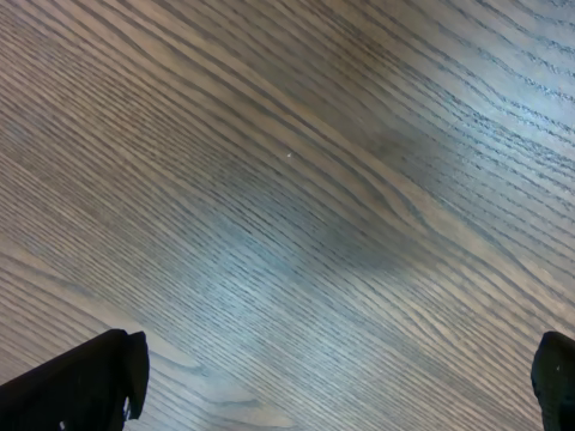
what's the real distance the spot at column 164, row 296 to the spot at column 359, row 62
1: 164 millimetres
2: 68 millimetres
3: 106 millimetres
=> 1: 164 millimetres
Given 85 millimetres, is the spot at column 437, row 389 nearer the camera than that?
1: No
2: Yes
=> 1: No
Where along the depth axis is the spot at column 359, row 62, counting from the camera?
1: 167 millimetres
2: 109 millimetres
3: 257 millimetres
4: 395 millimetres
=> 1: 167 millimetres
